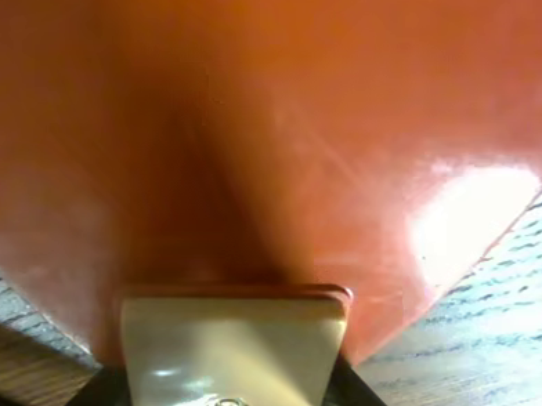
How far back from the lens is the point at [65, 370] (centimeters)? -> Approximately 9.3 cm.
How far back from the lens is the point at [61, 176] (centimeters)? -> Approximately 6.6 cm.
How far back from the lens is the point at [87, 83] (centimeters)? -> Approximately 5.9 cm.
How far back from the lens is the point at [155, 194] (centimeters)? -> Approximately 6.9 cm.
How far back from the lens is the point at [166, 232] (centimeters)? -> Approximately 7.3 cm.
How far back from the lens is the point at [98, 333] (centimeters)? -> Approximately 8.4 cm.
